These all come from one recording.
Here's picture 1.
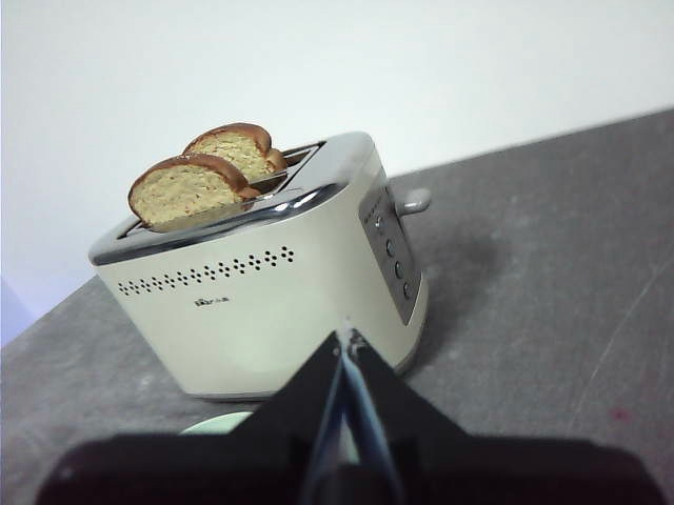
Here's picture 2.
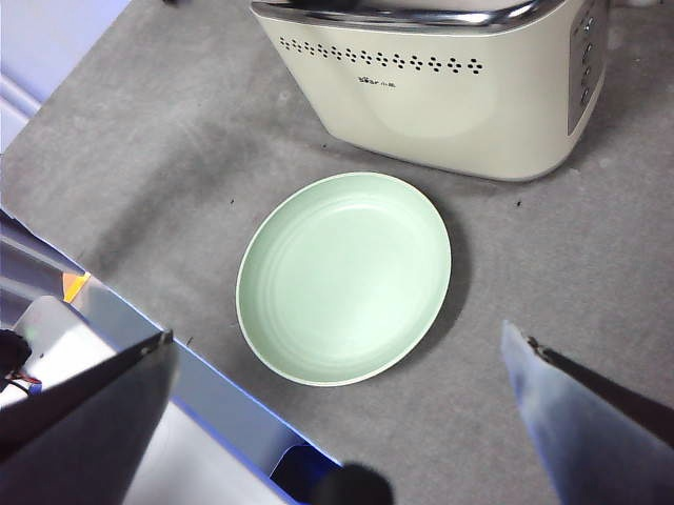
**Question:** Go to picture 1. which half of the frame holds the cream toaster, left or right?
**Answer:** left

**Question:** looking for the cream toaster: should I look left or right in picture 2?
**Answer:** right

